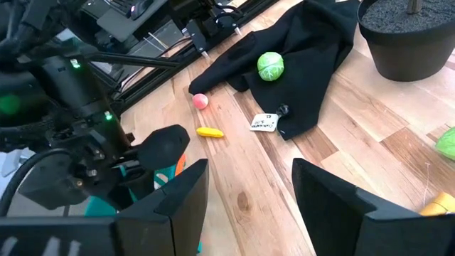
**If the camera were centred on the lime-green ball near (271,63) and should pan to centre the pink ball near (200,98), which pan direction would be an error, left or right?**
right

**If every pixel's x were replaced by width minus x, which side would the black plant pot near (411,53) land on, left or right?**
left

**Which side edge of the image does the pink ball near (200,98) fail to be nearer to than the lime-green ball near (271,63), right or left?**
right

